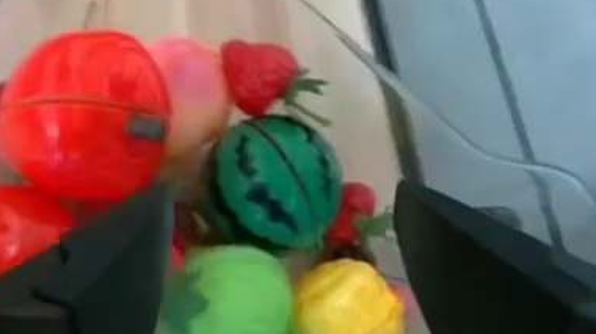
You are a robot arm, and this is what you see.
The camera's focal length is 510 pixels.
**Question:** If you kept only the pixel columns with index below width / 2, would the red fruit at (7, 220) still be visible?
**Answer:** Yes

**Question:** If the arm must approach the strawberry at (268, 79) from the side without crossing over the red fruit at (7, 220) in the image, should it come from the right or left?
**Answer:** Right

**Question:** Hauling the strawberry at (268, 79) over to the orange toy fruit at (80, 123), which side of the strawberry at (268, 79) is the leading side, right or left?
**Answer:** Left

